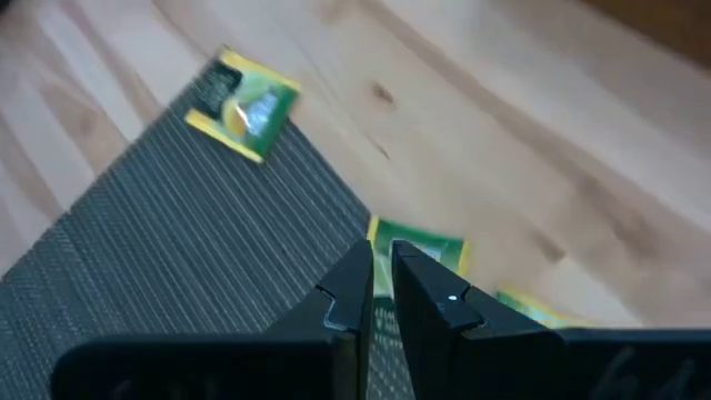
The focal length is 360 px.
Depth estimate for the point at x=464, y=377, please. Use millimetres. Roughly is fine. 58 mm
Which is farther away in this picture, the point at x=384, y=40 or the point at x=609, y=208? the point at x=384, y=40
Along the viewing direction, how far away is the point at x=90, y=130 in millimetres? Roughly is fine. 318 mm
Would you say the point at x=51, y=241 or the point at x=303, y=141 is farther from the camera? the point at x=51, y=241
From where this photo was taken, how far away is the point at x=157, y=273 in millimetres? Roughly is fine. 280 mm
